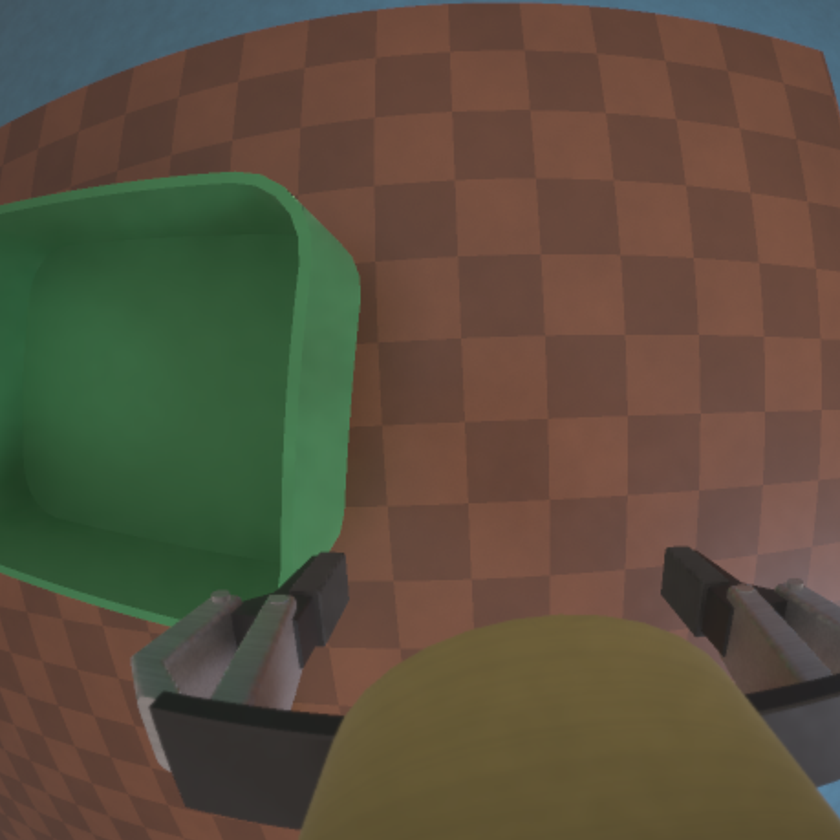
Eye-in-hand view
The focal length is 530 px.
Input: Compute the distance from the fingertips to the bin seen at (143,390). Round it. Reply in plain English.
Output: The distance from the fingertips to the bin is 8 inches.
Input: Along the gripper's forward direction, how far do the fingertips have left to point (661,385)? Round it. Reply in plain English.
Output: For the fingertips to be even with point (661,385), the arm must advance 4 inches.
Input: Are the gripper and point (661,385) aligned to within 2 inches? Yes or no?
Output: No
